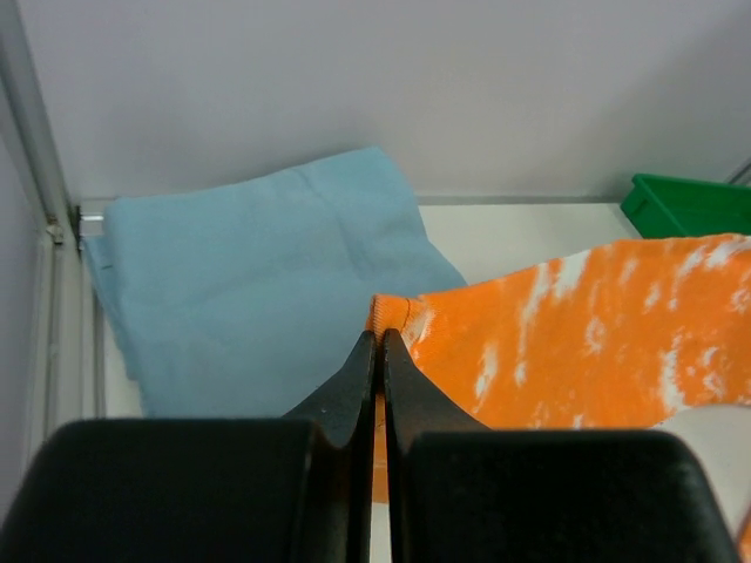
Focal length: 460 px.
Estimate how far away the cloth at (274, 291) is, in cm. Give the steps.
True size ≈ 33.0 cm
Edges: (113, 324), (443, 257)
Size in pixels = √((443 - 113)² + (324 - 257)²) = 337 px
Depth = focal length · true size / size in pixels = 460 · 33.0 / 337 = 45.0 cm
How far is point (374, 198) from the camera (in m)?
0.504
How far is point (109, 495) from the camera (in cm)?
3.1
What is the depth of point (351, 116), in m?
0.516
